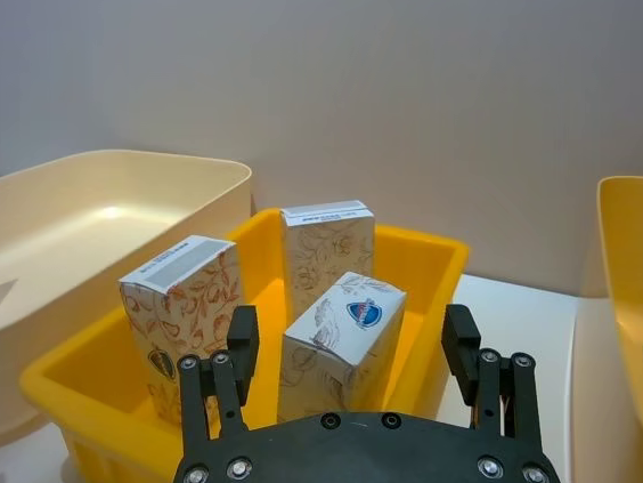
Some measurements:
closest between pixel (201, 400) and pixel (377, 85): Pixel (201, 400)
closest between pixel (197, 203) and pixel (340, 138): Pixel (340, 138)
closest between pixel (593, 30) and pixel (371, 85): Pixel (593, 30)
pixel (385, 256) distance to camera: 36 centimetres
